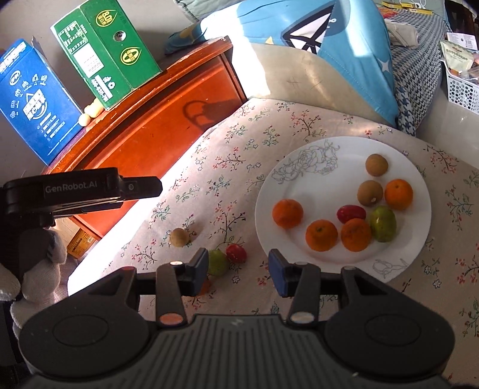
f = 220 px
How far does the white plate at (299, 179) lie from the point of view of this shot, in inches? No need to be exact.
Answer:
It's roughly 11in from the lens.
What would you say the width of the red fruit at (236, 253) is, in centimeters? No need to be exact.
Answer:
Approximately 2cm.
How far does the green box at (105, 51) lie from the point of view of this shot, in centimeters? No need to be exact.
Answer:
I'd estimate 24cm.
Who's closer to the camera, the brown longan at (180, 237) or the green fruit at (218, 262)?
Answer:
The nearer one is the green fruit.
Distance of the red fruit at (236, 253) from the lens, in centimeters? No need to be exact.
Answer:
I'd say 24cm.
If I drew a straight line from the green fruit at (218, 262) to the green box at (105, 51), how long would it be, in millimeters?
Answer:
Best guess: 352mm.
